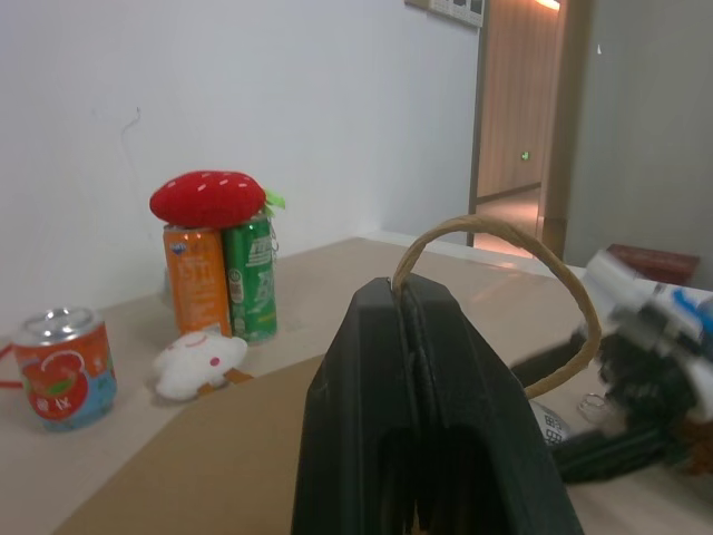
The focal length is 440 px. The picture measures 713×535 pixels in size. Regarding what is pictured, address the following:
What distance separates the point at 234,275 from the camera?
0.482 m

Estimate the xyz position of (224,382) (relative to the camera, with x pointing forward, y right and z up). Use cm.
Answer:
(41.1, -12.3, -10.8)

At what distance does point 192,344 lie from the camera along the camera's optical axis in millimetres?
413

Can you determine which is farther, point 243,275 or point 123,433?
point 243,275

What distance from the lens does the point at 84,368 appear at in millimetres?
359

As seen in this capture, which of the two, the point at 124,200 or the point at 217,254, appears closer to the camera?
the point at 217,254

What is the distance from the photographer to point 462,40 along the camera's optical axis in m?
1.150

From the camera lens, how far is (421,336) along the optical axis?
0.069 metres

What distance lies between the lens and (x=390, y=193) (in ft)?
3.347

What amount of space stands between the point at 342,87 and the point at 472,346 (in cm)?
87.2

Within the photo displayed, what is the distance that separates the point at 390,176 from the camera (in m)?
1.011

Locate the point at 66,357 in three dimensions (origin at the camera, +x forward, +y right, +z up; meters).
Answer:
(0.350, -0.232, -0.072)

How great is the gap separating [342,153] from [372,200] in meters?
0.137

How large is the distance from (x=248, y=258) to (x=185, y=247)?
68 mm

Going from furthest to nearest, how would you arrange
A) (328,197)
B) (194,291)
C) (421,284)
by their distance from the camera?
(328,197) > (194,291) > (421,284)

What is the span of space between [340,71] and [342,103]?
57 mm

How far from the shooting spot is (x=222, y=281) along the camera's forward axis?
0.472 metres

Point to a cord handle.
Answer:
(524, 241)
